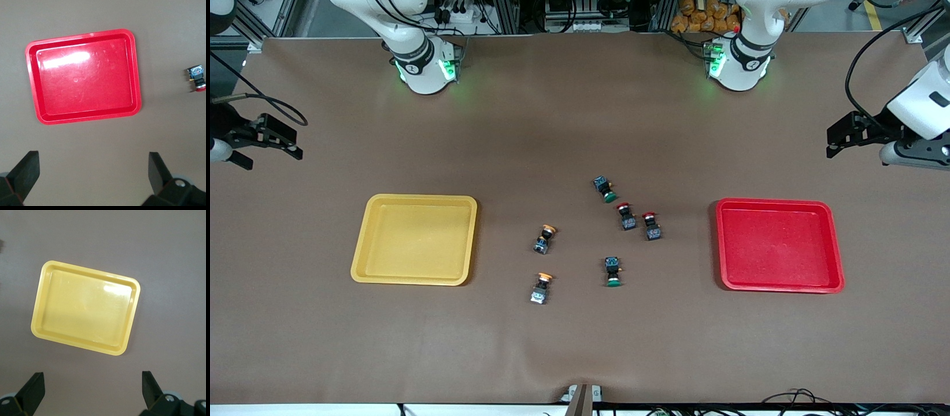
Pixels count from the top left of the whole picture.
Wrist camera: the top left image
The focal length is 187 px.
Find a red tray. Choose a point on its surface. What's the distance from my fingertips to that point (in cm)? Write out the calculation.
Where the fingertips would meet: at (94, 163), depth ~ 16.4 cm
Red tray: at (85, 77), depth ~ 59.4 cm
Ahead = object depth - fingertip depth = 59.4 - 16.4 = 43.0 cm
Right of the fingertips ~ -5.5 cm
Down from the fingertips ~ -11.2 cm
Straight-line distance = sqrt(ahead**2 + right**2 + down**2) = sqrt(43.0**2 + (-5.5)**2 + (-11.2)**2) = 44.8 cm
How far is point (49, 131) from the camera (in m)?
0.626
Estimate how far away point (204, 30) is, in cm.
56.5
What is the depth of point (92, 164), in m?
0.640
